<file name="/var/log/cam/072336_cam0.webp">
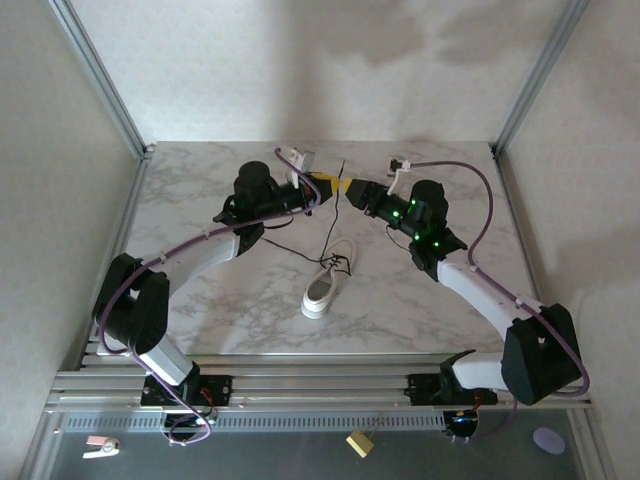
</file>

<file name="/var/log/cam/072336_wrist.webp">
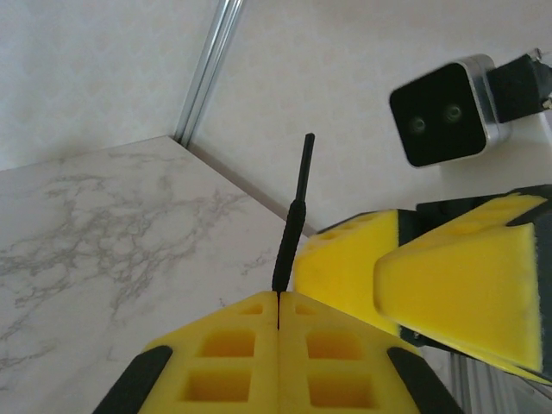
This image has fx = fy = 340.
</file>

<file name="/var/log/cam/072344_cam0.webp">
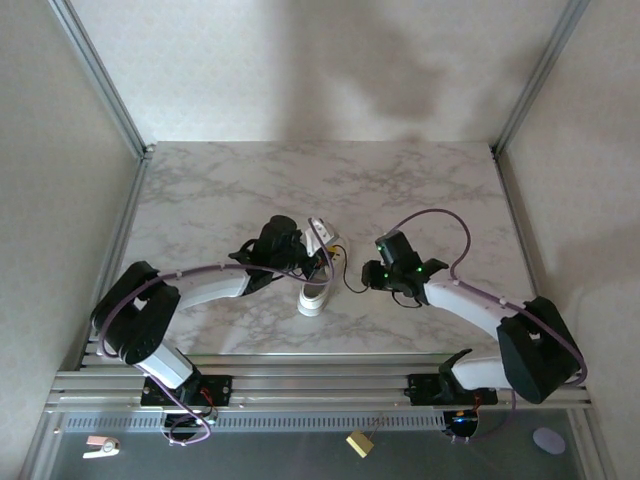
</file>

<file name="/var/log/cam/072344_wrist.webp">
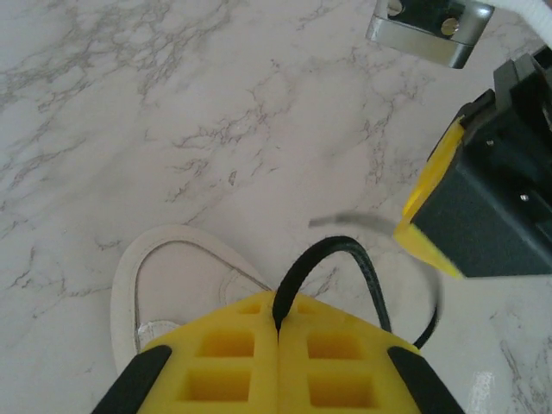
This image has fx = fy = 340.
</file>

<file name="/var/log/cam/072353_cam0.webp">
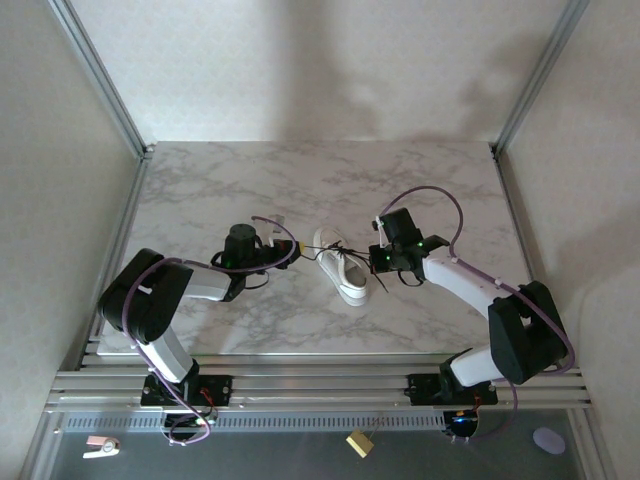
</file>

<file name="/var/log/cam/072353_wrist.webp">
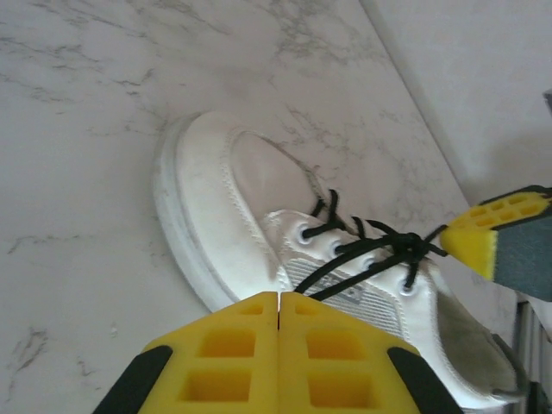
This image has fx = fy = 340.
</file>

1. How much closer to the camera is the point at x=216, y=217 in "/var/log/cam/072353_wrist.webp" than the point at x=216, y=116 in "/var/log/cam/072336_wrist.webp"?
61.1cm
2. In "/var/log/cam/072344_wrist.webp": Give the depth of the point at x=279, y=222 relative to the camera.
24.8cm
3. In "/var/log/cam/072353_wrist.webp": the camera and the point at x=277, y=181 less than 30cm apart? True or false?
True
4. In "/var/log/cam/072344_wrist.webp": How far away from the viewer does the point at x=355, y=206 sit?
25.7cm
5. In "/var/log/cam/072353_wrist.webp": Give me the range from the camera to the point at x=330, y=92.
37.5cm
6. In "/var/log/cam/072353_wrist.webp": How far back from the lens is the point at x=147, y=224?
16.4cm
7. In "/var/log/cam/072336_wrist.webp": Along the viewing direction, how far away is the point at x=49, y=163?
51.4cm
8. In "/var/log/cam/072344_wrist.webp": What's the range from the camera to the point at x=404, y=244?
16.3cm
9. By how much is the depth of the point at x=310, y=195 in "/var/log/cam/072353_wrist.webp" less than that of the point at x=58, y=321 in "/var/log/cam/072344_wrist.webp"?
2.7cm
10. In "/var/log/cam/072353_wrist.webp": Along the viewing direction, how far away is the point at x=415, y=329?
16.2cm
